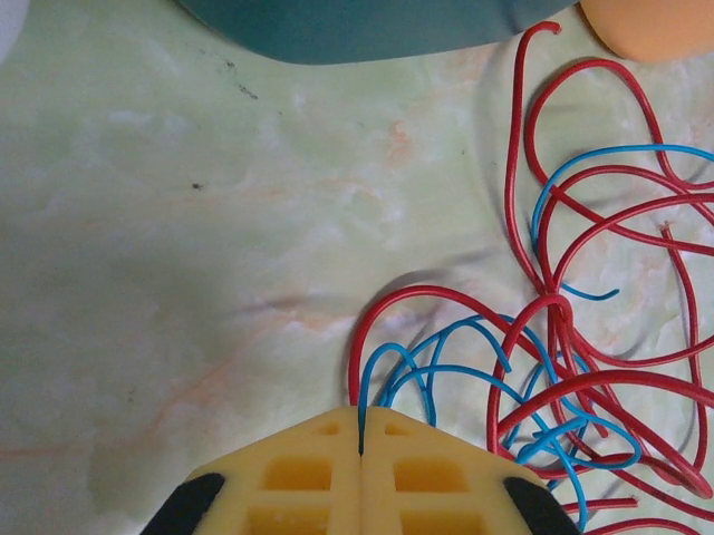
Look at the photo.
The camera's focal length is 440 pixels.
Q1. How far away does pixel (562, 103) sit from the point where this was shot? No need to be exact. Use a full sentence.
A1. The scene depth at pixel (562, 103) is 182 mm.

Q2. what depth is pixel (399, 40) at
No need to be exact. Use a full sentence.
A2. Along the camera's viewing axis, pixel (399, 40) is 113 mm out.

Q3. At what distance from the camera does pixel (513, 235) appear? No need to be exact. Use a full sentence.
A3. Pixel (513, 235) sits 160 mm from the camera.

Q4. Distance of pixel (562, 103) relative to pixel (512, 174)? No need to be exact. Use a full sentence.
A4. The straight-line distance between pixel (512, 174) and pixel (562, 103) is 49 mm.

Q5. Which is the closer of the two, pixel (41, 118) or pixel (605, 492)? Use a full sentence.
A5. Weighing pixel (41, 118) against pixel (605, 492) for camera distance, the nearer is pixel (41, 118).

